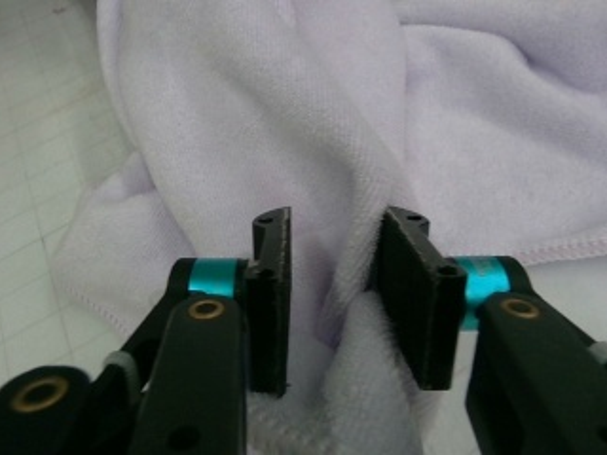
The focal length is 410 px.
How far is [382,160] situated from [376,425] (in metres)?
0.07

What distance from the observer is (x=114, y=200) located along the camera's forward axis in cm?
17.3

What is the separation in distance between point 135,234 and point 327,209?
8.1 cm

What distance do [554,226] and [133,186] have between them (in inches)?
6.61

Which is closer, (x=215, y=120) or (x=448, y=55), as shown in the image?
(x=215, y=120)

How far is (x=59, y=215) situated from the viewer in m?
0.18

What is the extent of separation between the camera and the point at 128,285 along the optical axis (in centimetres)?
15.4

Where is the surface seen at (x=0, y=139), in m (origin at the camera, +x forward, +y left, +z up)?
(0.215, 0.162, 0.047)

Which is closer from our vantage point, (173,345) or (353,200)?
(173,345)

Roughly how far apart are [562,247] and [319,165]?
0.290ft

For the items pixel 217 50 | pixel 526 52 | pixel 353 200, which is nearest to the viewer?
pixel 353 200

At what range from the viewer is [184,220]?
145mm

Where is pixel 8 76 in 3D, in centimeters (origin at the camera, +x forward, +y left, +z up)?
(24.2, 17.8, 9.1)

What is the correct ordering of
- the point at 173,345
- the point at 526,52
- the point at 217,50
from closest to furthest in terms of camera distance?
the point at 173,345, the point at 217,50, the point at 526,52

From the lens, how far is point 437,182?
0.545 ft

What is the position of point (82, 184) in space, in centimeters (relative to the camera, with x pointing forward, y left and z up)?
(19.1, 10.4, 2.0)

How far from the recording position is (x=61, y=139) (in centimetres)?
20.8

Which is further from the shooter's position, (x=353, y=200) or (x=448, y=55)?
(x=448, y=55)

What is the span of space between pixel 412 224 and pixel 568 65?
0.14 metres

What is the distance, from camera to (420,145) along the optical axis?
0.18 metres

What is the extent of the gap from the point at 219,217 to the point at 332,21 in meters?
0.09

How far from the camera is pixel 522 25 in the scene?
0.18 m

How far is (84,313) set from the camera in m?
0.16
